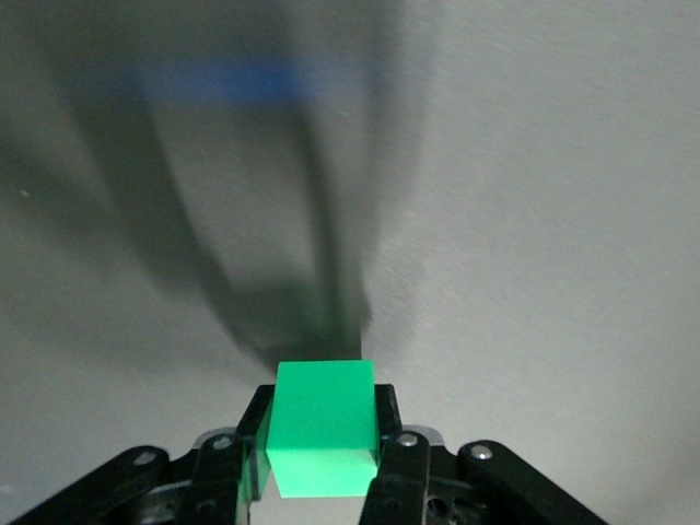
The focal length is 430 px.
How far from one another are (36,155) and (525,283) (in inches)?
6.03

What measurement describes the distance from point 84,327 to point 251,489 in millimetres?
80

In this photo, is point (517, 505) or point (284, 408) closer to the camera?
point (517, 505)

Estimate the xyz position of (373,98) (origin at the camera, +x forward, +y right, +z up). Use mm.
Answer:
(106, 5, 42)

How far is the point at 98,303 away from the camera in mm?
139

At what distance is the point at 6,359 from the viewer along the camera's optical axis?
0.152 meters

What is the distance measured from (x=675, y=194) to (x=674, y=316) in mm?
66

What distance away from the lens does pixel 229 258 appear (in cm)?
13.3

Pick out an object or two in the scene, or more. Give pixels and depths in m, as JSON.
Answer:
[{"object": "green cube", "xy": [323, 427], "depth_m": 0.132}]

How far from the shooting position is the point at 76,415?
6.94 inches

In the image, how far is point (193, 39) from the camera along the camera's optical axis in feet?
0.308

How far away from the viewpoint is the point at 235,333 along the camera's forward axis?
0.154 meters

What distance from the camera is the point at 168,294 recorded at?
5.50 inches

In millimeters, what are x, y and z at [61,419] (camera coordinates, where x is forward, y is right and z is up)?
(177, -123, -64)

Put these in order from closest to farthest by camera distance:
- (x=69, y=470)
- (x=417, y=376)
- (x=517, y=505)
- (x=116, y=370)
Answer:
(x=517, y=505) → (x=116, y=370) → (x=417, y=376) → (x=69, y=470)

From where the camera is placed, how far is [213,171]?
11.4 centimetres

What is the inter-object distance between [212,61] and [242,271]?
0.063m

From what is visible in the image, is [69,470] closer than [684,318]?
No
